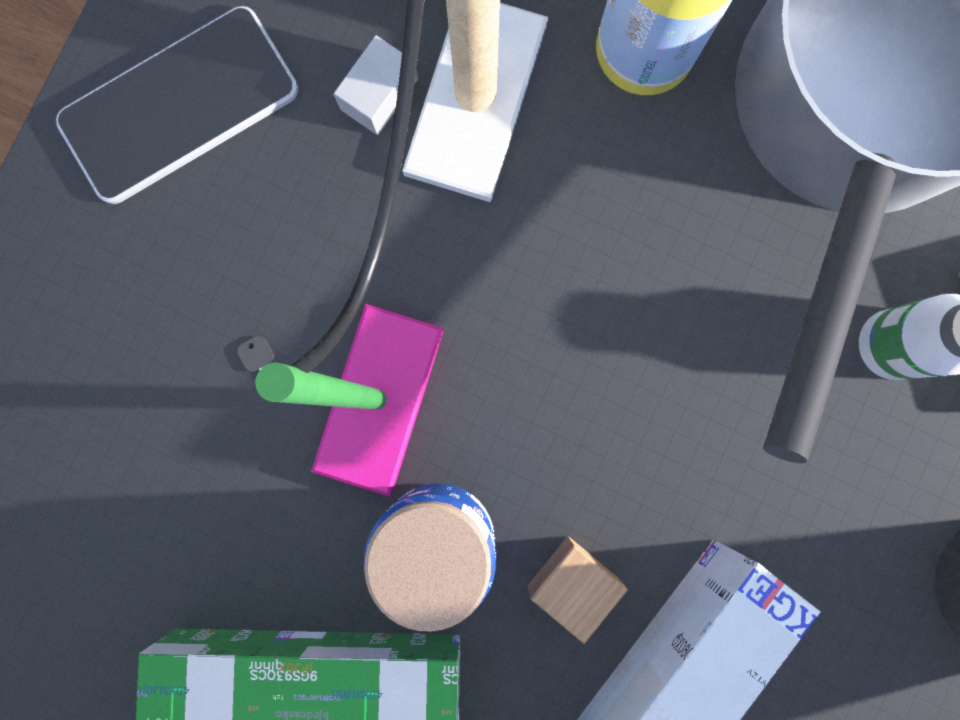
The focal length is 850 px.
* **point (309, 653) observed depth (centimetres):** 48.1
* **point (805, 622) observed depth (centimetres):** 44.3
* **the block seen at (372, 86) observed depth (centimetres):** 52.4
* **the phone seen at (176, 105) observed depth (centimetres):** 54.5
* **the jar seen at (431, 557) observed depth (centimetres):** 43.0
* **the key seen at (255, 354) observed depth (centimetres):** 53.9
* **depth reading for point (765, 581) (centimetres):** 44.4
* **straight-line distance the phone seen at (176, 105) to the key seen at (255, 354) (centimetres):** 16.8
